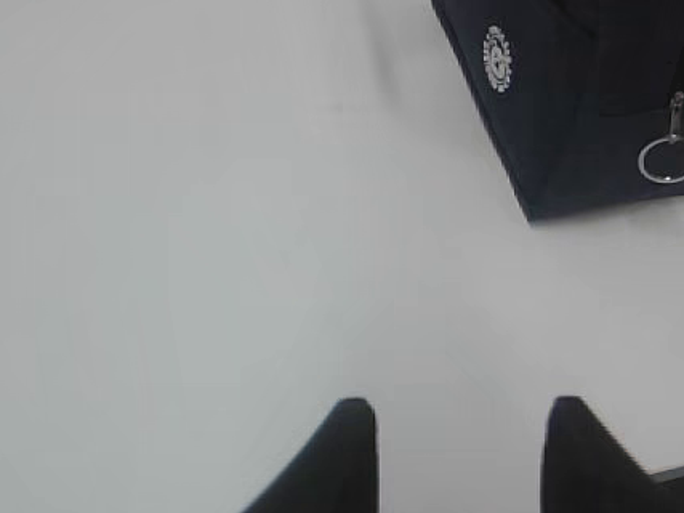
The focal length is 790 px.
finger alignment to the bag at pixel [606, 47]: right by 0.051 metres / up by 0.040 metres
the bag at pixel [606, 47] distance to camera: 0.267 metres
